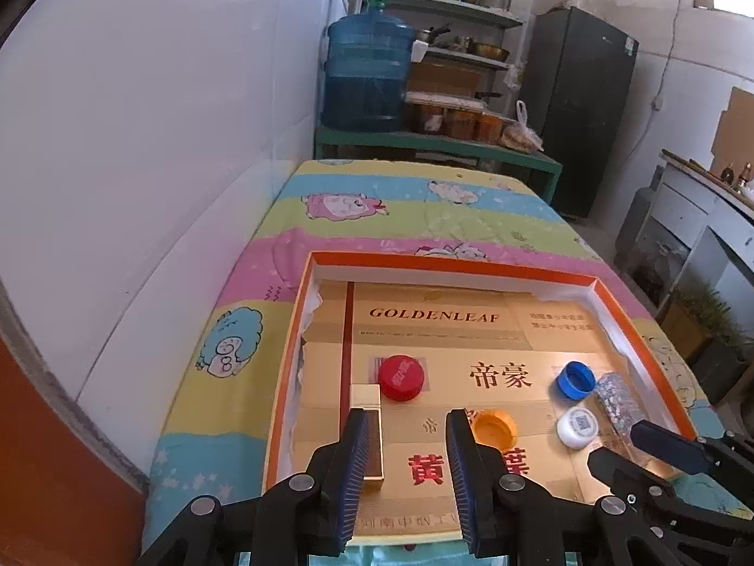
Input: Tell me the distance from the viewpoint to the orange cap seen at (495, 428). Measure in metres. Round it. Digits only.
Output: 0.20
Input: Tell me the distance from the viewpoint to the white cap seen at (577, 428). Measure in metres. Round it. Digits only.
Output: 0.20
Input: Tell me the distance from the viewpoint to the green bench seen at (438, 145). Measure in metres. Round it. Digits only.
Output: 0.90
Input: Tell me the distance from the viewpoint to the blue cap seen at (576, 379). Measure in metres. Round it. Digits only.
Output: 0.24
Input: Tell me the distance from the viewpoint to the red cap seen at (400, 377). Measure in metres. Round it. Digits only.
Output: 0.21
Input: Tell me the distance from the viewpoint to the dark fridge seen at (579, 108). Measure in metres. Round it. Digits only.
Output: 1.51
